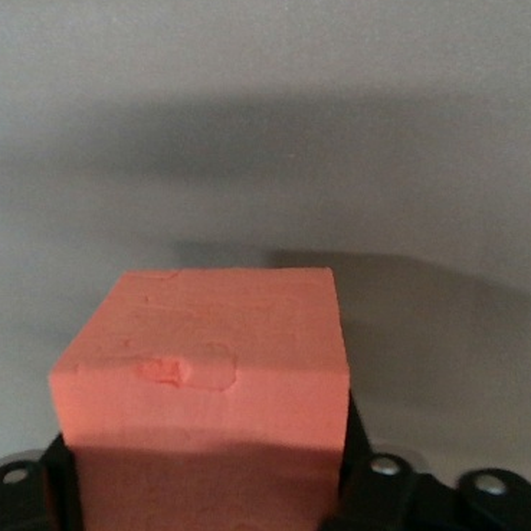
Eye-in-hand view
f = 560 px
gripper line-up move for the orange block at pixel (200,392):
Left 0.1 cm; up 2.7 cm
